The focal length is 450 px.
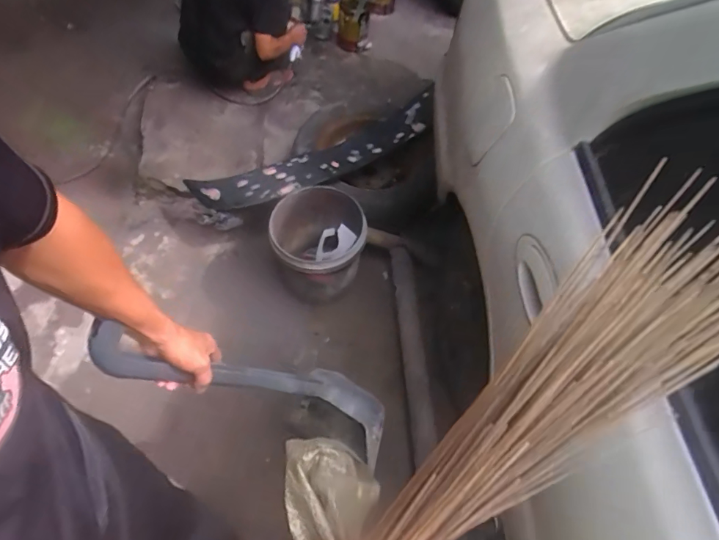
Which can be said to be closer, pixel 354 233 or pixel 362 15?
pixel 354 233

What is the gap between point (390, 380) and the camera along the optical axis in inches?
54.40

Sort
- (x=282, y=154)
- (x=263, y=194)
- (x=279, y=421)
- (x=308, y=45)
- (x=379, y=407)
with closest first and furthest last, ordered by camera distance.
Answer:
(x=379, y=407)
(x=279, y=421)
(x=263, y=194)
(x=282, y=154)
(x=308, y=45)

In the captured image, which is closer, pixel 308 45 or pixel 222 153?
pixel 222 153

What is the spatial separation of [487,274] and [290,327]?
0.775 metres

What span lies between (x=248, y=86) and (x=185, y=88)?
0.294m

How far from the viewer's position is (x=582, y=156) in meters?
0.721

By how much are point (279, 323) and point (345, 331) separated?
0.217 meters

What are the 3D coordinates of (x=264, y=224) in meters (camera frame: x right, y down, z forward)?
(-0.358, -0.173, 1.685)

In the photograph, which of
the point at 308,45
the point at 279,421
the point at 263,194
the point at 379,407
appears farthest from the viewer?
the point at 308,45

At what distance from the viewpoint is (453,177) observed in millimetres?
1024

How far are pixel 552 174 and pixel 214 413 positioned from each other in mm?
1006

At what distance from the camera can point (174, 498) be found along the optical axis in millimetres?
594

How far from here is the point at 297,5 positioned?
220.3cm

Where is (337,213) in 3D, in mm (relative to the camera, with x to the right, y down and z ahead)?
(-70, -183, 1439)

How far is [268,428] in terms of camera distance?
1.213 metres

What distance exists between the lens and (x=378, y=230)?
5.214ft

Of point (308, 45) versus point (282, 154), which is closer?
point (282, 154)

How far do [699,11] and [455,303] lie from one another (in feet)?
2.588

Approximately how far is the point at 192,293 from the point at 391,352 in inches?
27.63

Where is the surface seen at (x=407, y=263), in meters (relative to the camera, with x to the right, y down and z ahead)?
(0.169, -0.022, 1.574)

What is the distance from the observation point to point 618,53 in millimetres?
794

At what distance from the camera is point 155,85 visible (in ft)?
6.529
